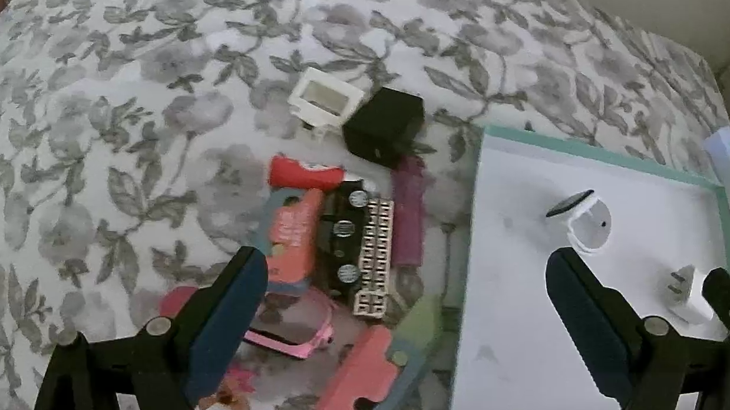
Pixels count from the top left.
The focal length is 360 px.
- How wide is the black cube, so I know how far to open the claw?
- 4.8 cm
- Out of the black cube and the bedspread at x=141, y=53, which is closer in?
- the black cube
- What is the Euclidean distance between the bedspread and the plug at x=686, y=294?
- 56.1 cm
